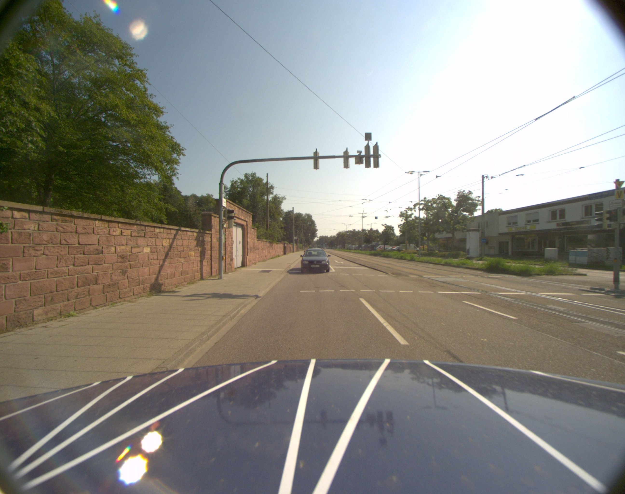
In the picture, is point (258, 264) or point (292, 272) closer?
point (292, 272)

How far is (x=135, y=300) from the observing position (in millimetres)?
5902

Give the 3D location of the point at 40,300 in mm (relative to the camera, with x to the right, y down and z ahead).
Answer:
(-4806, 898, 3856)

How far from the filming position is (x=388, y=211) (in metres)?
28.5

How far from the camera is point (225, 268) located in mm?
11599

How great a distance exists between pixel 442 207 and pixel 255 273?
35025 millimetres

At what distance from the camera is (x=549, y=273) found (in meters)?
12.0

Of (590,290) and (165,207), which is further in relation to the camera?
(165,207)

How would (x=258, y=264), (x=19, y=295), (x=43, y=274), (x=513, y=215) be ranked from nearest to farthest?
1. (x=19, y=295)
2. (x=43, y=274)
3. (x=258, y=264)
4. (x=513, y=215)

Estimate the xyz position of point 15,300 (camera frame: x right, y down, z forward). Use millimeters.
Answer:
(-4815, 816, 3541)

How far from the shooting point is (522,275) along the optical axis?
12085mm

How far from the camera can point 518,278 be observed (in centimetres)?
1181

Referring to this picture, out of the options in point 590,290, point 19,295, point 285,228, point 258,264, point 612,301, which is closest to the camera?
point 19,295

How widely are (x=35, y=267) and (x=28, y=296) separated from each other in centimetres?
48

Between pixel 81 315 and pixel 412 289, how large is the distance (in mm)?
9695

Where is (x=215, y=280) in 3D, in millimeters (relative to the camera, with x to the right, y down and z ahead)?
(-4497, 1414, 10053)

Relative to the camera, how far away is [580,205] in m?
23.5

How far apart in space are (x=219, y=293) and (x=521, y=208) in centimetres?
3974

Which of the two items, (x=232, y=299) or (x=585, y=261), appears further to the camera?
(x=585, y=261)

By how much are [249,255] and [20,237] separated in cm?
1220

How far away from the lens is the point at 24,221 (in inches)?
143

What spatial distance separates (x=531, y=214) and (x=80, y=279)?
4170 centimetres

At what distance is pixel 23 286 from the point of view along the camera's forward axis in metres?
3.63
